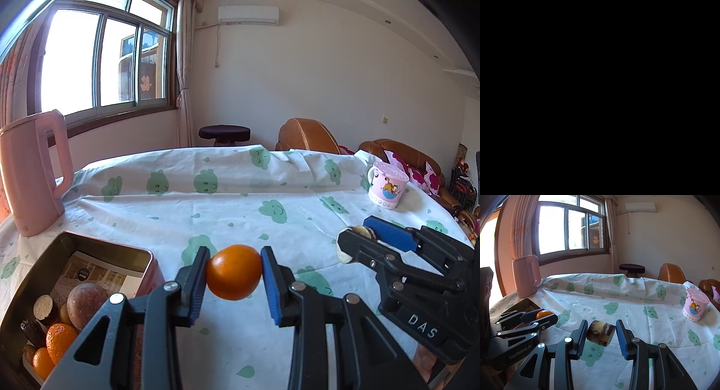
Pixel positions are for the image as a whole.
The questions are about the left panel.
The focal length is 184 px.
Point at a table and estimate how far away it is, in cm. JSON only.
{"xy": [228, 198], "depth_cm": 31.7}
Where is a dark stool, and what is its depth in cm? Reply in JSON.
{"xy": [224, 134], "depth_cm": 185.2}
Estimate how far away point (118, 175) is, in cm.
30.7
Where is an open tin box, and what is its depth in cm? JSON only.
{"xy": [99, 246], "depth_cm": 15.5}
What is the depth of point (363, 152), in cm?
45.9
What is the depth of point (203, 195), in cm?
32.3
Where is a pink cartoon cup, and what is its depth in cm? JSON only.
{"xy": [387, 187], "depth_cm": 29.7}
